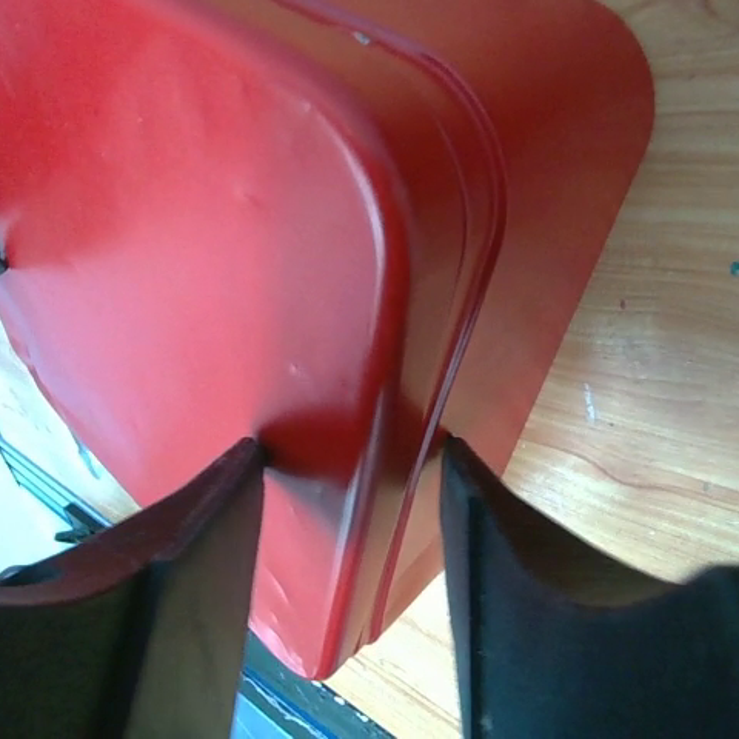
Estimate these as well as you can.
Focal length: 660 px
The lateral correction needed for the red box located at (260,176) is to the left.
The approach-axis offset between the TCP and the red box located at (260,176) is 0.8 cm.
